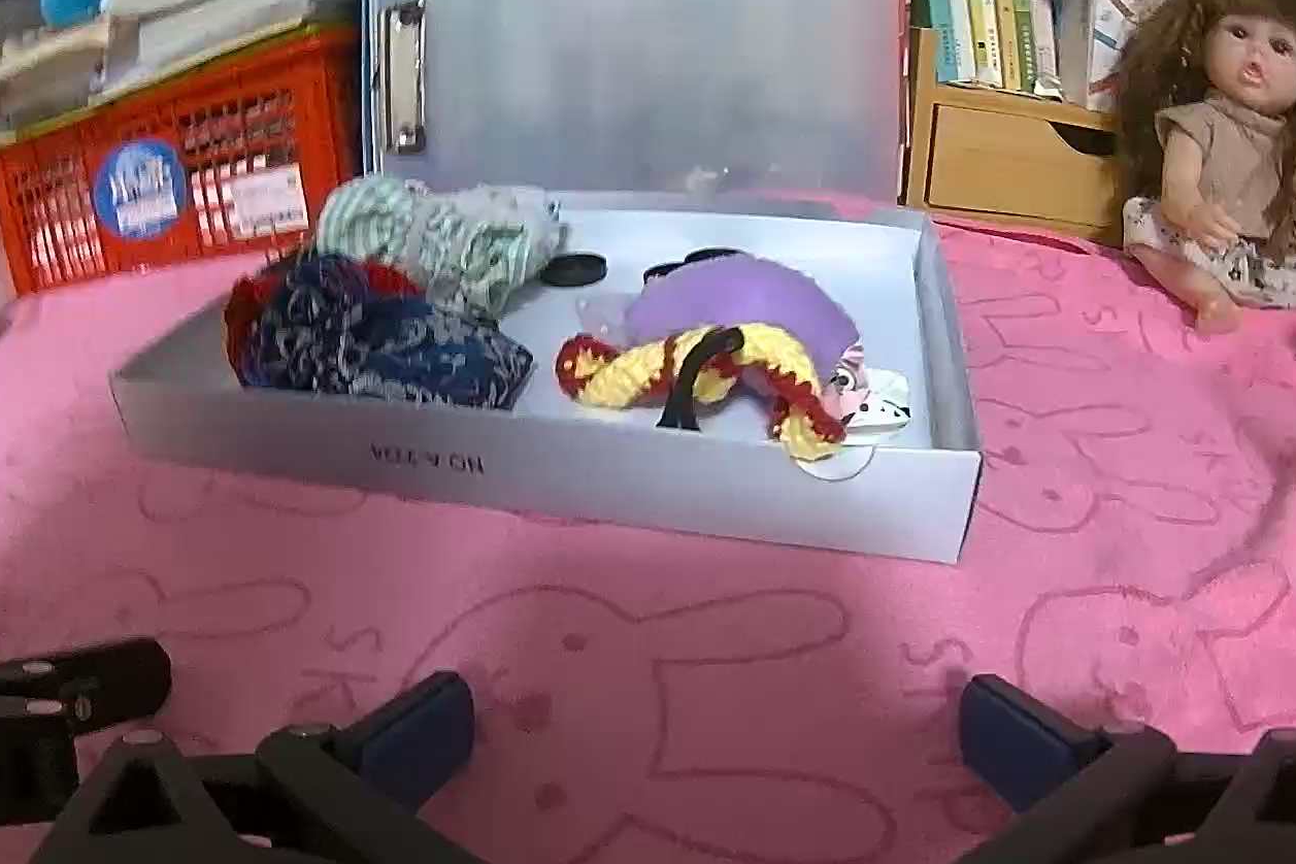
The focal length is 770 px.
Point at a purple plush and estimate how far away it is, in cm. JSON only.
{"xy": [729, 290], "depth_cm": 24.9}
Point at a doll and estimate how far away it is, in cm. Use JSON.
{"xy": [1244, 136], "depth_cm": 34.3}
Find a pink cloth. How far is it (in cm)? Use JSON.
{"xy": [706, 713], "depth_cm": 15.8}
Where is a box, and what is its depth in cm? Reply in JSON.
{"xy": [1101, 15], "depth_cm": 38.5}
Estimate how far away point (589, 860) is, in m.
0.13
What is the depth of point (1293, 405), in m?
0.28
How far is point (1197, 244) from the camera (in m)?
0.35
